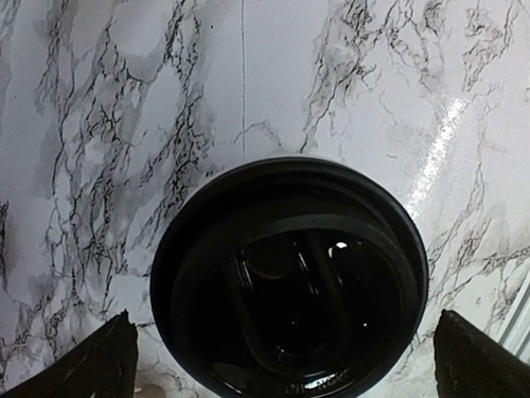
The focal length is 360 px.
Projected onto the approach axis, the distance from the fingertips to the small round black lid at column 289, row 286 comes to 0.3 in.
